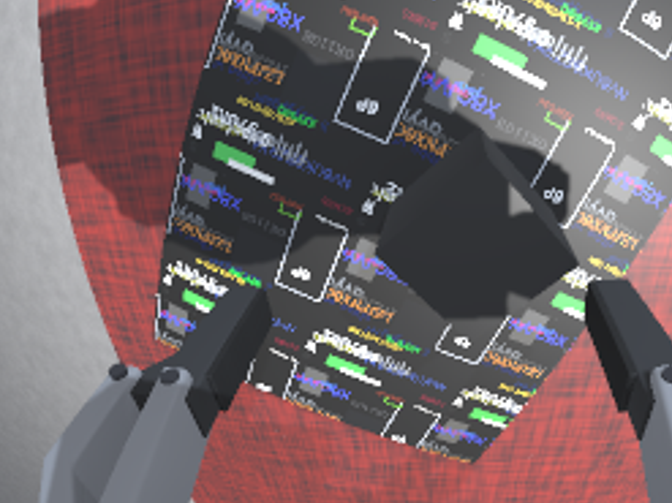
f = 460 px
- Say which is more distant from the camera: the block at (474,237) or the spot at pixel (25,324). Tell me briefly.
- The spot at pixel (25,324) is deeper.
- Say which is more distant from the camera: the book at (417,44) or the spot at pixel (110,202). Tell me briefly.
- The spot at pixel (110,202) is deeper.
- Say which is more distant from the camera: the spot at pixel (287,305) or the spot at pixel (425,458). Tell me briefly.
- The spot at pixel (425,458) is deeper.
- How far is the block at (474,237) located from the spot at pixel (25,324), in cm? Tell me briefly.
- Straight line: 201.9 cm.
